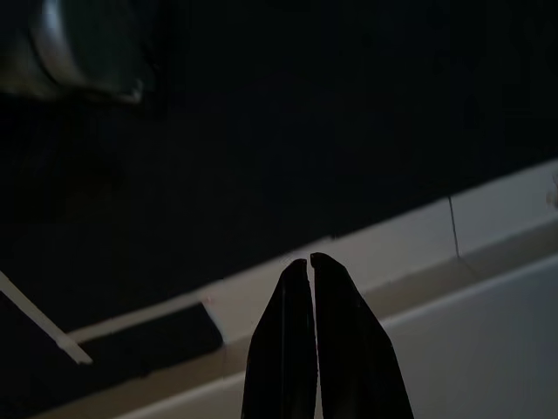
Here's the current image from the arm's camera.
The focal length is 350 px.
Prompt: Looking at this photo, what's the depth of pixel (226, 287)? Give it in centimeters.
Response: 68.2 cm

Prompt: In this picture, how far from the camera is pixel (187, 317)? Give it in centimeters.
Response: 69.1 cm

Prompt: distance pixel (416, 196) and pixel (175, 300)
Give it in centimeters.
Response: 49.4 cm

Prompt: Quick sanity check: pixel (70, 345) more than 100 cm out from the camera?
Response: no

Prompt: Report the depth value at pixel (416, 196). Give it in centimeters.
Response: 65.8 cm

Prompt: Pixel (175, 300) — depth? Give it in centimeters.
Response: 67.0 cm

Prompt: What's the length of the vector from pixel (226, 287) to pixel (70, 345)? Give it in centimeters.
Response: 32.0 cm

